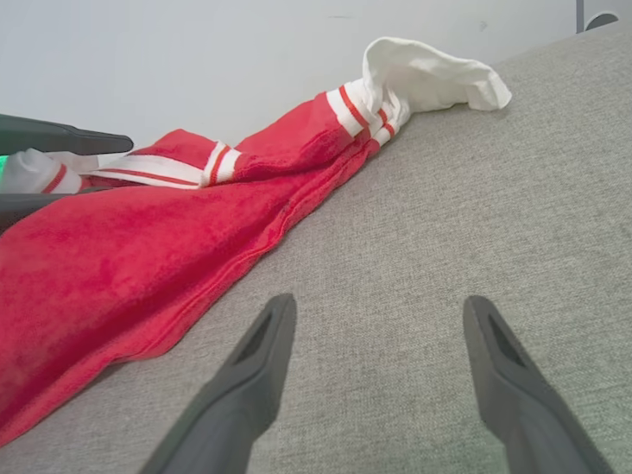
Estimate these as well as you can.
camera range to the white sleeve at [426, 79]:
25 cm
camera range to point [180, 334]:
22 cm
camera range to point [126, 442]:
19 cm
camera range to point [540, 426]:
7 cm
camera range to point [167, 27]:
49 cm
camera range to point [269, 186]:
24 cm
